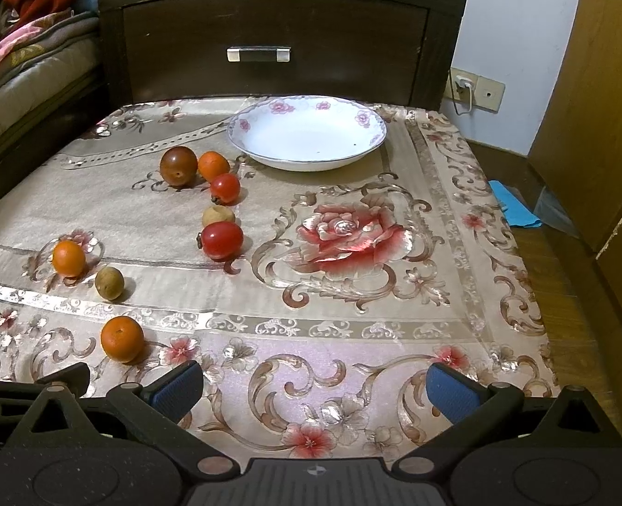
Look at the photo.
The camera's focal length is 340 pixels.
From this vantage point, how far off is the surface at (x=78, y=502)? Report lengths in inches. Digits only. 1.4
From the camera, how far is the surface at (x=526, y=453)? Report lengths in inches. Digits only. 1.9
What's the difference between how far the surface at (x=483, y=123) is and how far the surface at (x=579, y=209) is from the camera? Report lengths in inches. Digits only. 8.5
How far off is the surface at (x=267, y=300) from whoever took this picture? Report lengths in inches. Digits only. 9.6
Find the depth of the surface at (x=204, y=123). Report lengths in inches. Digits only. 17.5
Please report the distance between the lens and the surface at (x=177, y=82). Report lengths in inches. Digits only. 18.3
